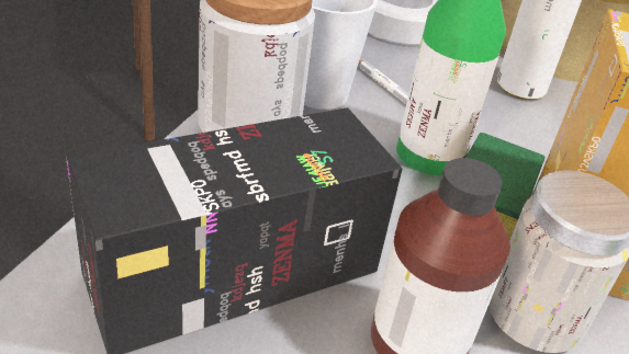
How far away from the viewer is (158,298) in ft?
1.173

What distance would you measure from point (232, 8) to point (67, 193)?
1.301m

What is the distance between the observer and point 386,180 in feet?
1.261

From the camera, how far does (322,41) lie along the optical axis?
0.539 meters

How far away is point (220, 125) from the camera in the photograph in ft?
1.676

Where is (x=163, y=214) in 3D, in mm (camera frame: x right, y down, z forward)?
(-74, 18, 331)

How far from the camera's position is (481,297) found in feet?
1.112

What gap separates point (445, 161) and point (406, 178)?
34 millimetres

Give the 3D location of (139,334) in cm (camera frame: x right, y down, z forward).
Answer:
(-9.4, 8.6, 36.9)

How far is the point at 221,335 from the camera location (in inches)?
15.30

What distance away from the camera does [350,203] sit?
382 mm

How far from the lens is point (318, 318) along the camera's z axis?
0.405 meters

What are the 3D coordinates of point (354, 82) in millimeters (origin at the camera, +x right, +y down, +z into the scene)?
(39, -92, 635)

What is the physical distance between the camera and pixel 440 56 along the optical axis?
0.471 meters
